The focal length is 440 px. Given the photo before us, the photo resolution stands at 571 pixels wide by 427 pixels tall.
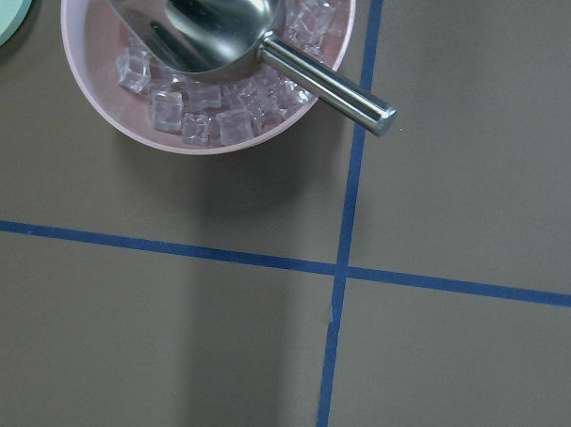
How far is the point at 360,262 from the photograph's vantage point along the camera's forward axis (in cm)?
37.0

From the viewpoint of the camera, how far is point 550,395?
0.35 meters

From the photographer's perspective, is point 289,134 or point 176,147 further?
point 289,134

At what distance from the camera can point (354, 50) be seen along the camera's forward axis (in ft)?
1.22

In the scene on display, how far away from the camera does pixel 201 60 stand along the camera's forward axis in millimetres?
281

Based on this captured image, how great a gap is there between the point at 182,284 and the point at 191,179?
0.09m

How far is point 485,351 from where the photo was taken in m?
0.36

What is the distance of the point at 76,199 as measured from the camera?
1.311ft

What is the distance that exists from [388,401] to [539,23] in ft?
1.11

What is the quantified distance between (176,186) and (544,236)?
0.31 m

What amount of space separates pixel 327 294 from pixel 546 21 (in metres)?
0.29

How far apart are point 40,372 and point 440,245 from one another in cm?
37.8

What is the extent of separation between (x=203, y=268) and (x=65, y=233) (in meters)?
0.13

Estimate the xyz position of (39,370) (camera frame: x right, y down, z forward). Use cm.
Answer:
(-22.8, 14.5, 40.3)

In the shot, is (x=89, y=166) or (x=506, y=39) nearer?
(x=506, y=39)

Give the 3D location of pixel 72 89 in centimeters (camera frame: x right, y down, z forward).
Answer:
(-19.6, -11.4, 40.1)

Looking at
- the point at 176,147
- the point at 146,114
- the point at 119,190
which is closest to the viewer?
the point at 176,147

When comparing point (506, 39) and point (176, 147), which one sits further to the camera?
point (506, 39)

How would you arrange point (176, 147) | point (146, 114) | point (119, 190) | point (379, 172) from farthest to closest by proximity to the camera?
point (119, 190) > point (379, 172) > point (146, 114) > point (176, 147)

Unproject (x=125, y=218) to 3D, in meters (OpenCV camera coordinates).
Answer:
(-0.144, 0.005, 0.394)

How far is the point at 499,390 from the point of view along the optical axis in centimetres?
35.8

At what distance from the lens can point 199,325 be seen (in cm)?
38.6

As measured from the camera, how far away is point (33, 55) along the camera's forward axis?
1.332ft
